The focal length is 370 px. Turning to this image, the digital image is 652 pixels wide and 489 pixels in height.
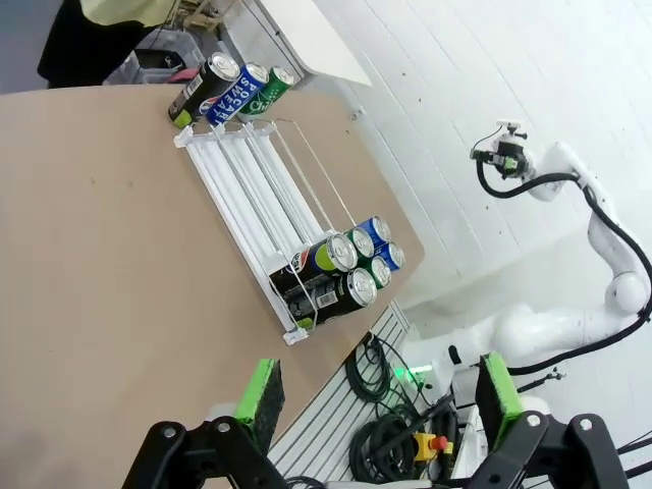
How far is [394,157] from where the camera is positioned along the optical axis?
2.023 metres

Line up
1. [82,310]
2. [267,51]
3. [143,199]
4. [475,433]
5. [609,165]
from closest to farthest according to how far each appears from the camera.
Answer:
[82,310] → [143,199] → [475,433] → [609,165] → [267,51]

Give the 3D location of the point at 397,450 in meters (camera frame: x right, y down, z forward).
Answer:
(0.187, 0.516, 0.834)

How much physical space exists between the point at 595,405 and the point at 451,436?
1561mm

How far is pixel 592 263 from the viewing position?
1.603m

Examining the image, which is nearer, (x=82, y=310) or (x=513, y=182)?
(x=82, y=310)

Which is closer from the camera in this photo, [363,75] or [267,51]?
[363,75]

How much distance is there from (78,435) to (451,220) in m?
1.966

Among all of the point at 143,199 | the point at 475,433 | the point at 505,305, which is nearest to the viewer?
the point at 143,199

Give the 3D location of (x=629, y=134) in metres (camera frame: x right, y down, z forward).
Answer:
(1.538, -0.573, 1.341)

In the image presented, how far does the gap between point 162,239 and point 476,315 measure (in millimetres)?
1972

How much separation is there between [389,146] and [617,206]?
4.320 feet

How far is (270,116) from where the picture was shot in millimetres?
783

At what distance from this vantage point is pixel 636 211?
1418mm

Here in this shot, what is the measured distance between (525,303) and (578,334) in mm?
1225

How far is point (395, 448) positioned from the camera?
2.740 feet

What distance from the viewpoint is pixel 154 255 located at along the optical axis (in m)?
0.448

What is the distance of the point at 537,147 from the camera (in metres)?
1.613

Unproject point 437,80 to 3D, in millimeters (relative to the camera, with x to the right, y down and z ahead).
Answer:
(600, -888, 1760)

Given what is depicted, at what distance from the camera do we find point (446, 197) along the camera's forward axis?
1.939 meters

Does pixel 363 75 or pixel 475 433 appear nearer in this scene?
pixel 475 433

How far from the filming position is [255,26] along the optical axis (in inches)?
82.32

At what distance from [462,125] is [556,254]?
2.795ft
